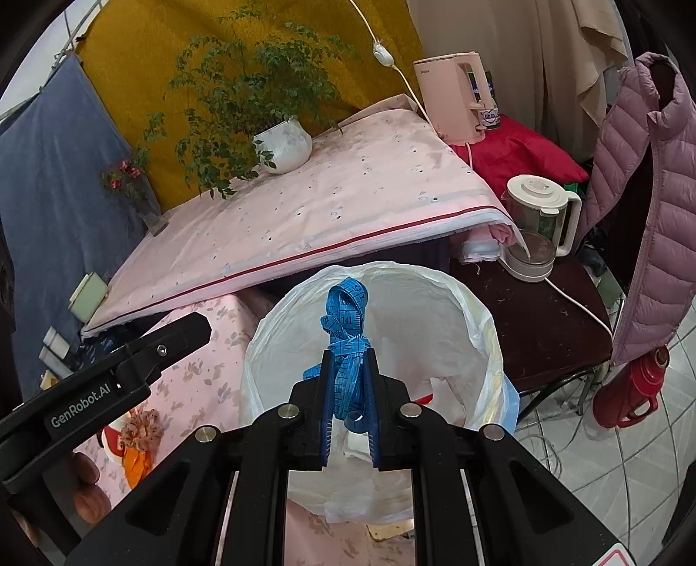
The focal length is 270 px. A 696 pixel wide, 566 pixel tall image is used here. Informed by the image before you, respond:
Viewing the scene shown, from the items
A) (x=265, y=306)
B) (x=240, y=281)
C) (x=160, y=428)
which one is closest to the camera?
(x=160, y=428)

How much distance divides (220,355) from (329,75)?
820 mm

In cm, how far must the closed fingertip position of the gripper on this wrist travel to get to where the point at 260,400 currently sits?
14.8

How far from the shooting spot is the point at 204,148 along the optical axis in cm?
52.5

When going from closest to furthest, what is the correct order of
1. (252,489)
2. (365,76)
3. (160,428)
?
(252,489)
(160,428)
(365,76)

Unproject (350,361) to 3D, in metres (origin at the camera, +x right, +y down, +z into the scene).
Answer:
(0.001, 0.032, 0.124)

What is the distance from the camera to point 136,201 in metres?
0.863

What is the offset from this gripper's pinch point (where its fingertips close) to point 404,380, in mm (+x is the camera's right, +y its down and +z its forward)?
(88, 105, 285)

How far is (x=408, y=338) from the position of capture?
1.158ft

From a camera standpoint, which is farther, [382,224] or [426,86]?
[426,86]

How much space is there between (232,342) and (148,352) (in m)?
0.256

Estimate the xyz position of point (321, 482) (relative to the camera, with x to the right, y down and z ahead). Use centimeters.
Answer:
(-2.3, 15.1, 17.6)

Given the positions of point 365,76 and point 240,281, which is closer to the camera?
point 240,281

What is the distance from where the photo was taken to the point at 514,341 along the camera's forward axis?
0.450 m

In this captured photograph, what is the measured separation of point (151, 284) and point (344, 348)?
0.595 m

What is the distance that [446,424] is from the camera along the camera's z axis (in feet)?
0.229

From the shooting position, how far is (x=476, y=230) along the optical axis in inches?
12.45

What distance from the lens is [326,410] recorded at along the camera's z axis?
8.3cm

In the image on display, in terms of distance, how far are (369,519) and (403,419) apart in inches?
5.05

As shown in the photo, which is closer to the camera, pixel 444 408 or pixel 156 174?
pixel 444 408

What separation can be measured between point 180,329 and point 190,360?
0.283 metres

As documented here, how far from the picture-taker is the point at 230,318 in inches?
14.88

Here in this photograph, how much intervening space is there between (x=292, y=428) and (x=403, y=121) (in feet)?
2.572

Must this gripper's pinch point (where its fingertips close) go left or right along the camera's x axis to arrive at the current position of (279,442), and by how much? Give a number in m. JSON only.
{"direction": "left", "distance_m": 0.021}

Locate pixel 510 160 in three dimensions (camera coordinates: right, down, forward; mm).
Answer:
(387, -319, 507)

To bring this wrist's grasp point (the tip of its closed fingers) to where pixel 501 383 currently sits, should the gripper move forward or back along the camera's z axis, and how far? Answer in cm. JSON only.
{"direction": "forward", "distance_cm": 3.9}

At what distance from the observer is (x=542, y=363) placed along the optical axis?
40.0cm
